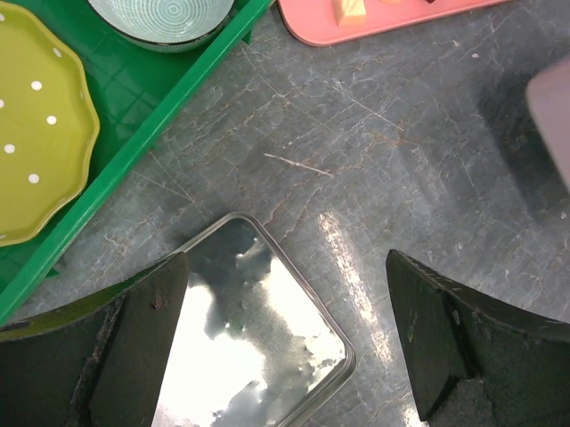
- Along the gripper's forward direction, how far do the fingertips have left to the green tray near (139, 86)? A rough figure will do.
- 19 cm more.
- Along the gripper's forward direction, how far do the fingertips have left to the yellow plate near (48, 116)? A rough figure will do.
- 15 cm more.
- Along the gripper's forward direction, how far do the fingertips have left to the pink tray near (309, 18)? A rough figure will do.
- 27 cm more.
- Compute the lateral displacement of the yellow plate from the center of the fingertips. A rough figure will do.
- About 19 cm to the left, I think.
